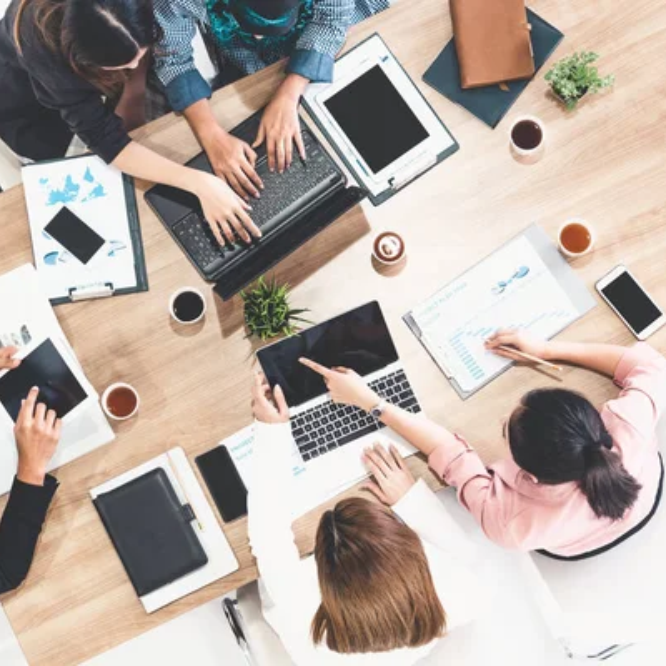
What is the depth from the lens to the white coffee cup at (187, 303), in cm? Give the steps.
Opposite edges: (168, 306), (206, 306)
True size across the view ~ 8.5 cm
Apparent size = 206 - 168 = 38 px
Focal length ~ 730 px
Depth = focal length * true size / apparent size = 730 * 8.5 / 38 = 163.3 cm
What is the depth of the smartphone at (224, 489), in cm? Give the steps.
Opposite edges: (208, 450), (240, 517)
True size across the view ~ 16.4 cm
Apparent size = sqrt((240 - 208)**2 + (517 - 450)**2) = 74 px
Depth = focal length * true size / apparent size = 730 * 16.4 / 74 = 161.8 cm
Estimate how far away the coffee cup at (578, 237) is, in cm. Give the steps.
Opposite edges: (576, 220), (576, 258)
True size across the view ~ 8.8 cm
Apparent size = 258 - 220 = 38 px
Depth = focal length * true size / apparent size = 730 * 8.8 / 38 = 169.1 cm
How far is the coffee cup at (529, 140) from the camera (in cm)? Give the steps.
Opposite edges: (527, 117), (527, 164)
True size across the view ~ 11.0 cm
Apparent size = 164 - 117 = 47 px
Depth = focal length * true size / apparent size = 730 * 11.0 / 47 = 170.9 cm
